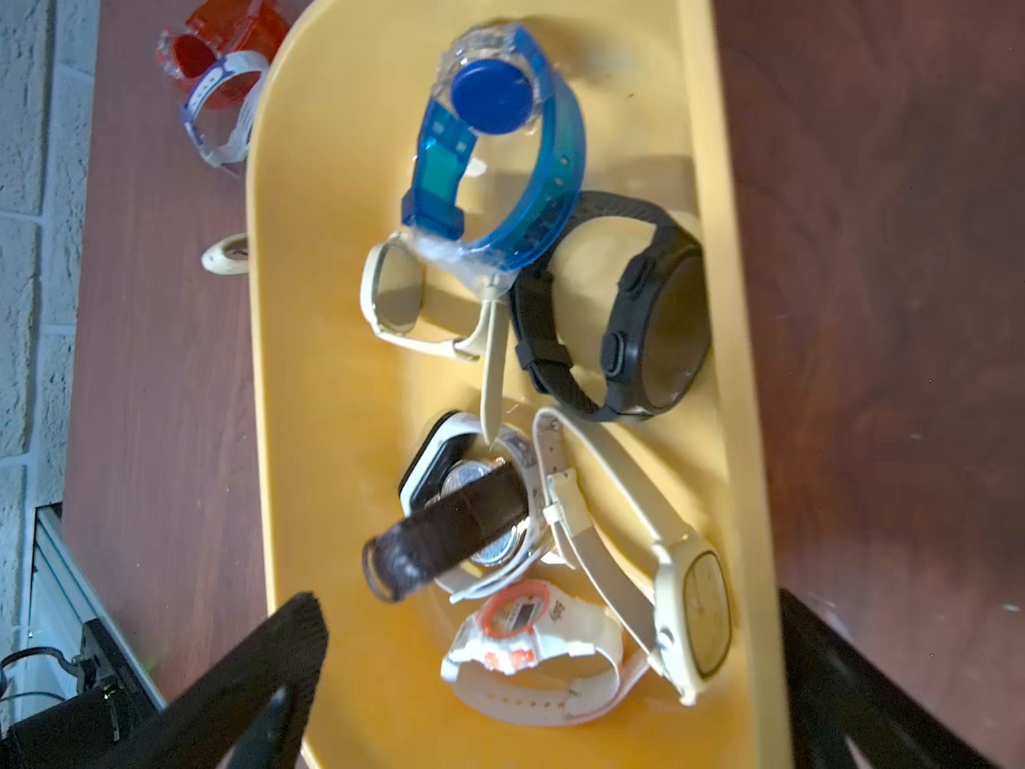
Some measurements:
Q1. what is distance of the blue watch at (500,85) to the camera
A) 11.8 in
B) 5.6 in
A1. B

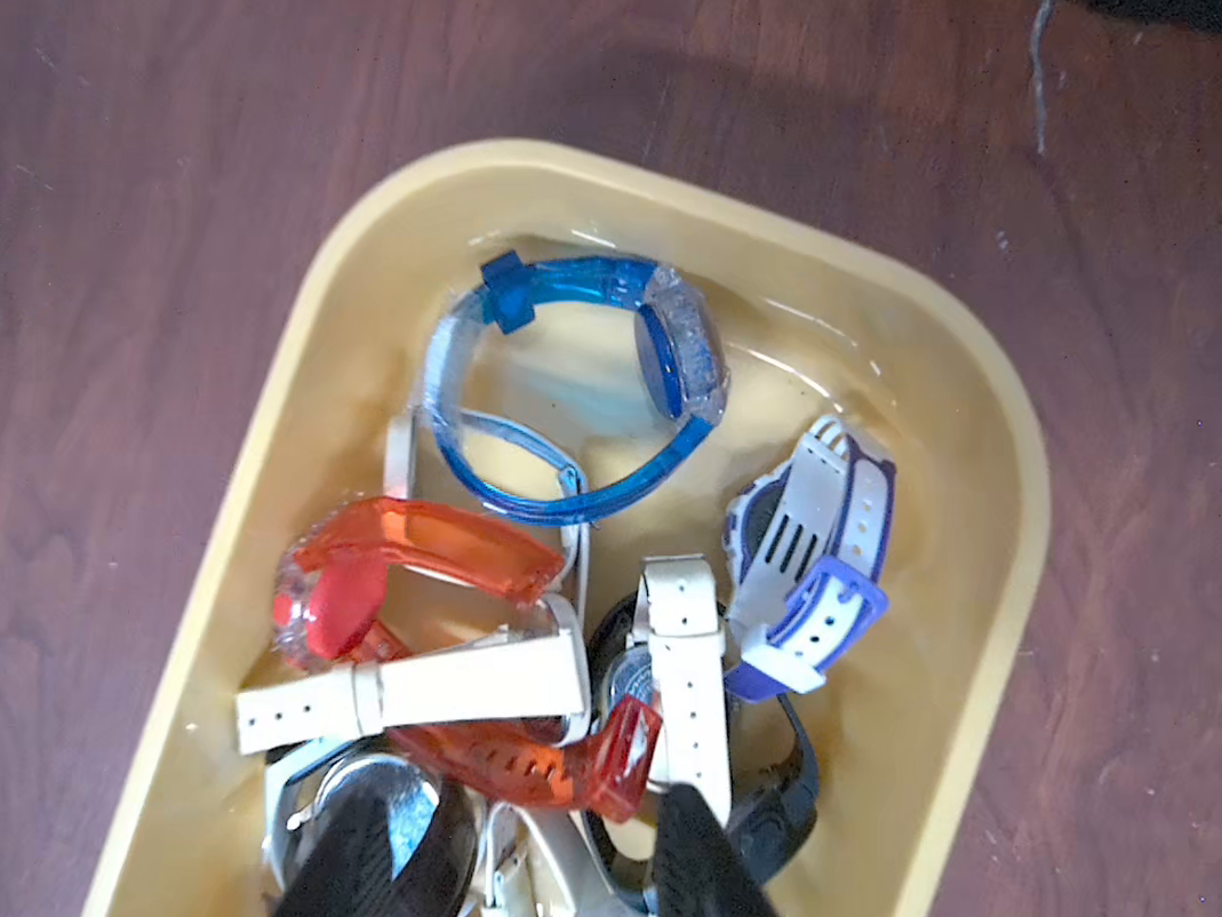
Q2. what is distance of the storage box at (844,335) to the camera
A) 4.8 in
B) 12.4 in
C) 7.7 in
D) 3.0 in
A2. C

